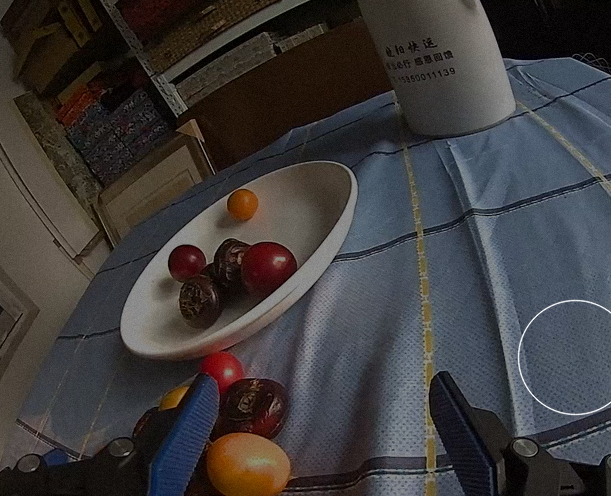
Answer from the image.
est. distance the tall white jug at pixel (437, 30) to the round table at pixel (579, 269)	26.0 centimetres
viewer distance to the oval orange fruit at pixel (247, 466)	13.1 centimetres
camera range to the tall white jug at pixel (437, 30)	27.9 centimetres
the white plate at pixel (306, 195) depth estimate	36.4 centimetres
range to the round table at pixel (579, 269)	15.3 centimetres
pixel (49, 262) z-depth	118.4 centimetres
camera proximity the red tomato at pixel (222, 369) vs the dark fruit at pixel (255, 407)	the dark fruit
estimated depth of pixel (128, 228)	139.5 centimetres
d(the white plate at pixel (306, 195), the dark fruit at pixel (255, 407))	23.8 centimetres
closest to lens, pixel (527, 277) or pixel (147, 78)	pixel (527, 277)
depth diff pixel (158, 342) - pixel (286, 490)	12.6 centimetres
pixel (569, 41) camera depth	76.4 centimetres
